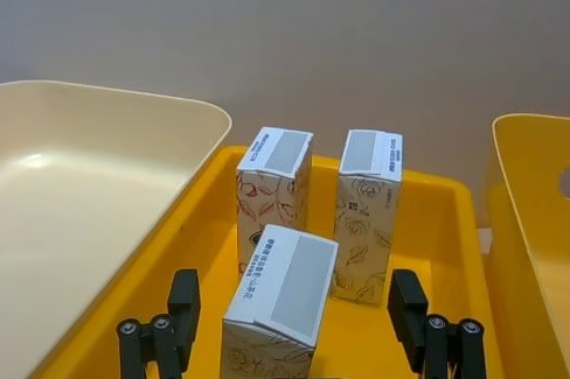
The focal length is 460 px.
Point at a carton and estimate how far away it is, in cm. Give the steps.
Position in the image: (273, 315)
Edge pixels: (232, 302), (320, 322)
Span in pixels = sqrt((320 - 232)**2 + (322 - 302)**2) = 90 px
Real span ~ 3.4 cm
Depth = focal length * real span / span in pixels = 460 * 3.4 / 90 = 17.4 cm
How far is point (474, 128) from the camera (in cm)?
35.3
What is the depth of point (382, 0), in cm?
32.4
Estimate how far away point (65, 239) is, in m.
0.36
